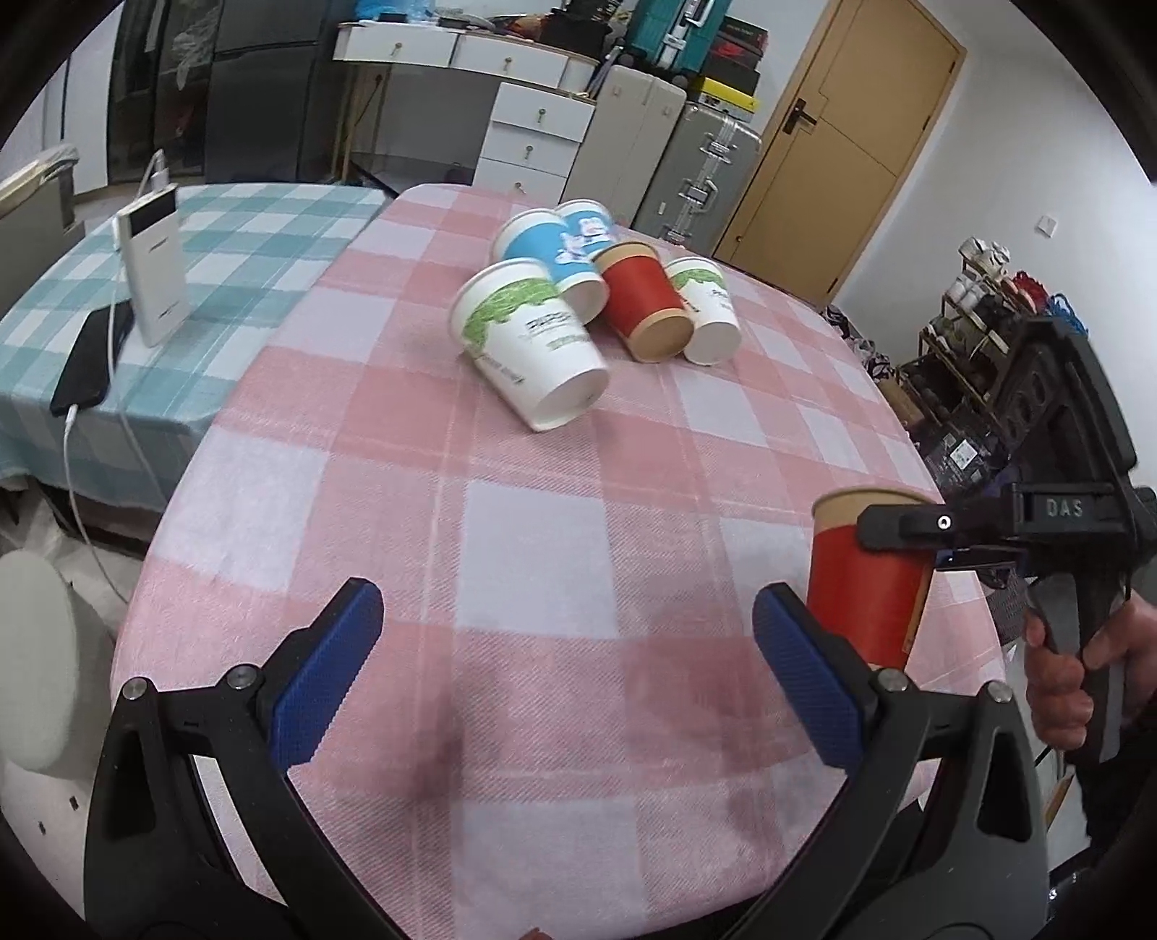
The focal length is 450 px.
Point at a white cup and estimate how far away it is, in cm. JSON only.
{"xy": [524, 338], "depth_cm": 23.1}
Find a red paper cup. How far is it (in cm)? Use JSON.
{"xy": [869, 599], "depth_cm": 14.6}
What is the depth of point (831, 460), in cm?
36.2
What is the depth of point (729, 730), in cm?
17.4
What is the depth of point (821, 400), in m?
0.435
